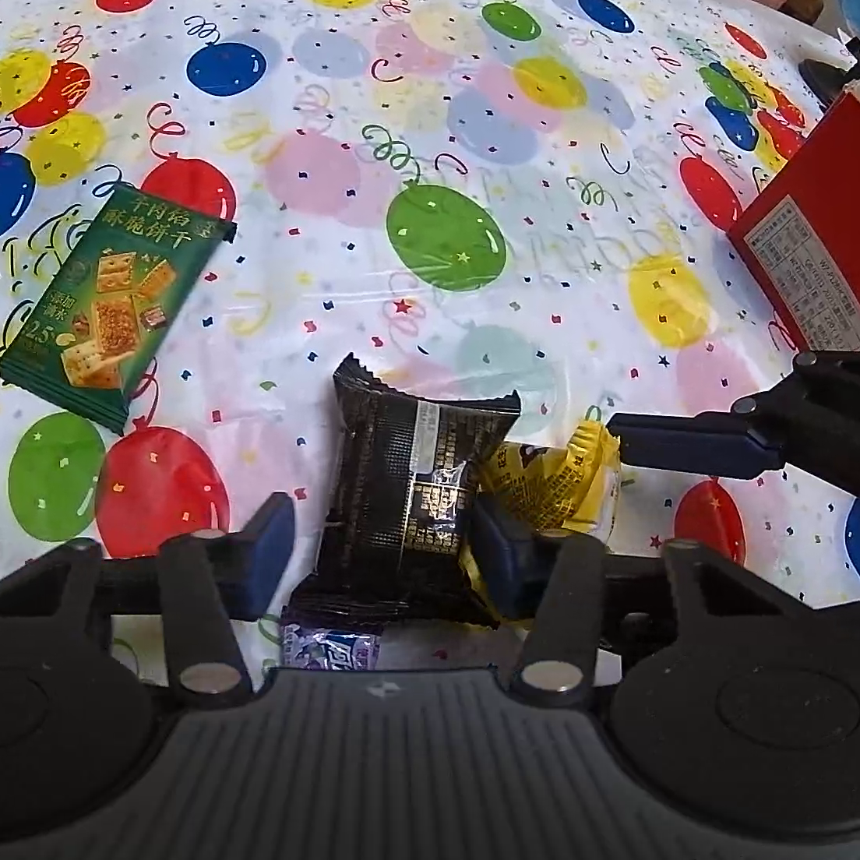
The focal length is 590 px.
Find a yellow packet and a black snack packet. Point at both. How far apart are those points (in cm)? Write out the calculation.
Yellow packet: pixel (567, 485), depth ≈ 14.0 cm
Black snack packet: pixel (410, 494), depth ≈ 14.6 cm
Gap in the image plane ≈ 3.9 cm
Depth gap = 14.6 − 14.0 = 0.6 cm
Total distance = √(gap in the image plane² + depth gap²) = √(3.9² + 0.6²) = 3.9 cm
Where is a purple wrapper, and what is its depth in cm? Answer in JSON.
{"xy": [329, 650], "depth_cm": 14.9}
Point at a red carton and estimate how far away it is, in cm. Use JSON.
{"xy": [856, 236], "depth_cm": 18.6}
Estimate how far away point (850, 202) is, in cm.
18.3
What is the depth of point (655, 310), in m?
0.224
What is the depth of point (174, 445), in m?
0.170
